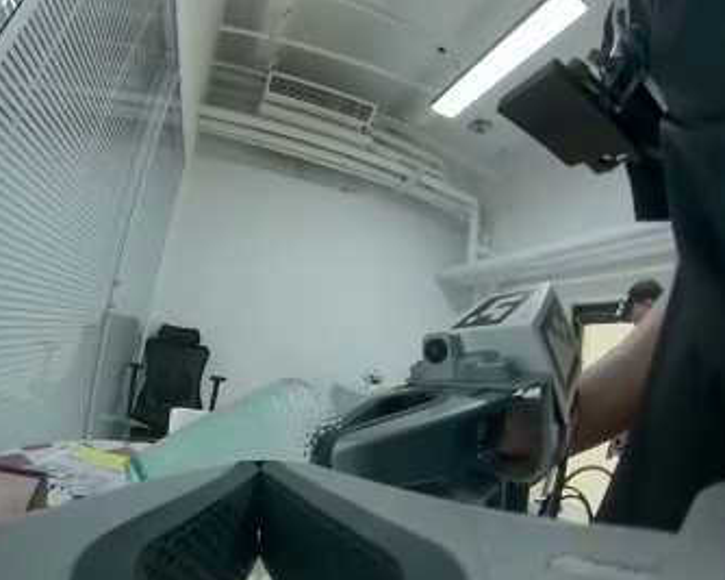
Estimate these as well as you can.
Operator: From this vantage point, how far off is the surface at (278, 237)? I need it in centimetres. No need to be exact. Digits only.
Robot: 292
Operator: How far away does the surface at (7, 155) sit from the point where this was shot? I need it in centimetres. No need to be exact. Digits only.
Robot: 36
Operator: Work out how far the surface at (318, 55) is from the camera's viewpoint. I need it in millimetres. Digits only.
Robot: 2496
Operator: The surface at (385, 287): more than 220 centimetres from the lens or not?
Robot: yes
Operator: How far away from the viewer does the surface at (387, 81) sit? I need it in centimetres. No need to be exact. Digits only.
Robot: 276
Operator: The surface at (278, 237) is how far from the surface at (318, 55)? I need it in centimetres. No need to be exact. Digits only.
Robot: 166
